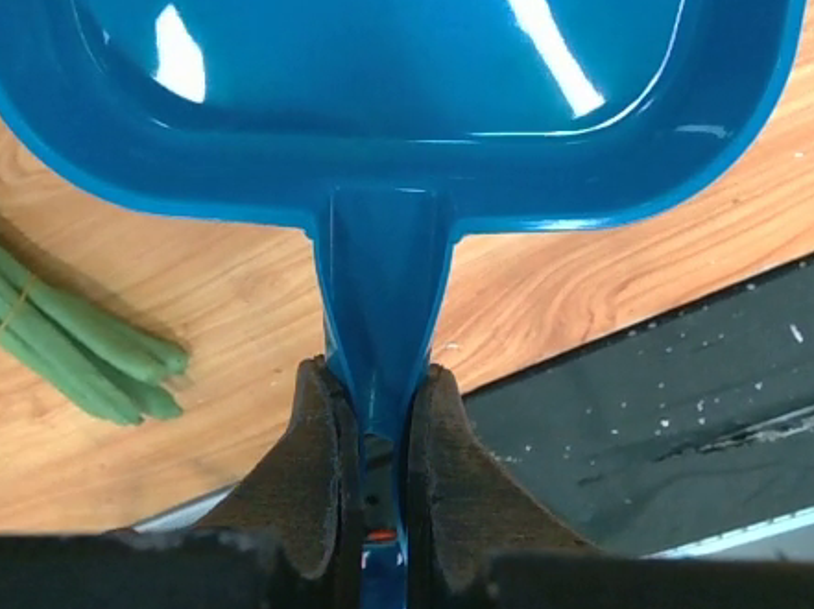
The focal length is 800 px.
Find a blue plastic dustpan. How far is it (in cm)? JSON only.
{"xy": [395, 43], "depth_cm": 12.7}
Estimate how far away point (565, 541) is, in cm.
7.4
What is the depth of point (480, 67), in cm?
12.8
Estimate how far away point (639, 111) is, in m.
0.129
